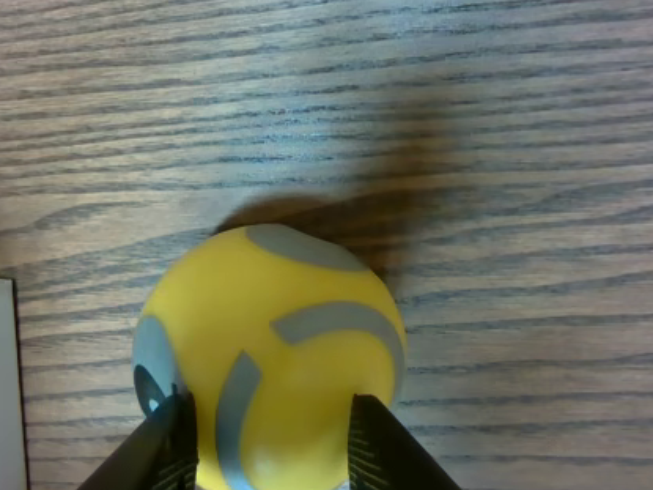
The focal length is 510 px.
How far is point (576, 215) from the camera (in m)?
0.119
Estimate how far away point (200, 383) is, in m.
0.093
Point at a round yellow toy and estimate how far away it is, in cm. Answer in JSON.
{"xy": [271, 333], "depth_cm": 9.4}
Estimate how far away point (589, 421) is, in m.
0.131
